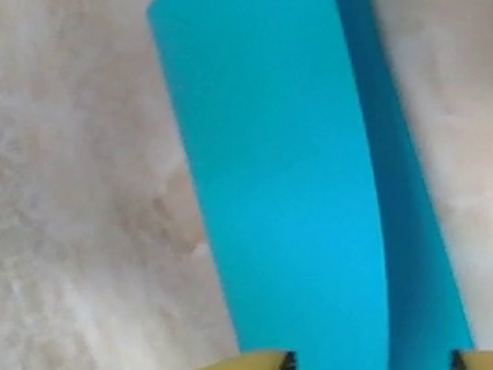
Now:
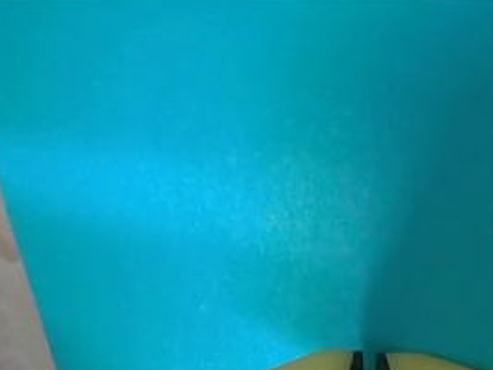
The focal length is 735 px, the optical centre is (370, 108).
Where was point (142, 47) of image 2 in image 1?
[210, 52]
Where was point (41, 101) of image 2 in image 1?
[177, 114]
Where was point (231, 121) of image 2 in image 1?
[253, 72]
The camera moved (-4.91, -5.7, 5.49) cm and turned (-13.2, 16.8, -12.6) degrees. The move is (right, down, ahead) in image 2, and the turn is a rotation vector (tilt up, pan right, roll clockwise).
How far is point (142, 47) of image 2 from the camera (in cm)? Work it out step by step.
In image 1: (210, 52)
Lens distortion: small
Corrected for the turn = (210, 52) rotated by (13.2, -16.8, 12.6) degrees = (-14, -209)
Disparity in y = -209 − 47 = -256 px
Pixels from centre = -209 − 108 = -317 px
Depth = (focal length × move down − pixels from centre × move ahead) ÷ disparity = (735 × (-5.7) − (-317) × 5.49) ÷ (-256) = (-4189.5 − (-1740.33)) ÷ (-256) = -2449.17 ÷ (-256) = 9.6 cm
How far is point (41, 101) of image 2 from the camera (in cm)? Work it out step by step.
In image 1: (177, 114)
Lens distortion: small
Corrected for the turn = (177, 114) rotated by (13.2, -16.8, 12.6) degrees = (-67, -146)
Disparity in y = -146 − 101 = -247 px
Pixels from centre = -146 − 108 = -254 px
Depth = (focal length × move down − pixels from centre × move ahead) ÷ disparity = (735 × (-5.7) − (-254) × 5.49) ÷ (-247) = (-4189.5 − (-1394.46)) ÷ (-247) = -2795.04 ÷ (-247) = 11.3 cm
